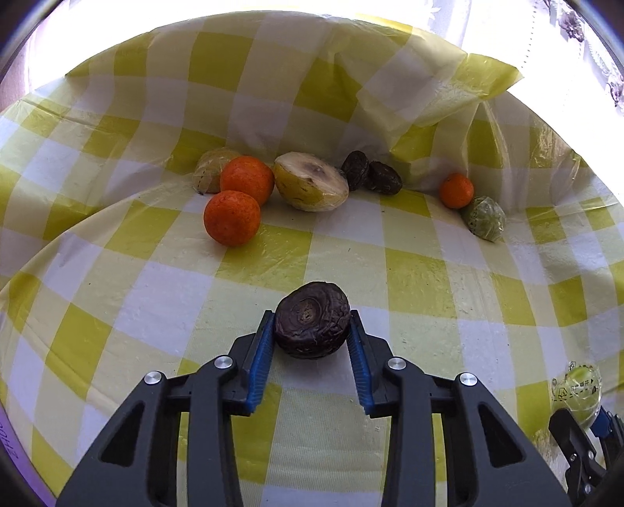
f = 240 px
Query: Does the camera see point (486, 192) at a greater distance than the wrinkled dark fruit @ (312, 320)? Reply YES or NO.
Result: YES
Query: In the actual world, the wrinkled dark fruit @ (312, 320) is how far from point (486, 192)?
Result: 10.8 in
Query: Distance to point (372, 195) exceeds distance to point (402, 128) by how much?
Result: 2.1 in
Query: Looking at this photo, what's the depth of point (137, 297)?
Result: 5.0 in
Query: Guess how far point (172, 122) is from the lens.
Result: 7.8 in
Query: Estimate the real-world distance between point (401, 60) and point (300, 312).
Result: 8.6 in
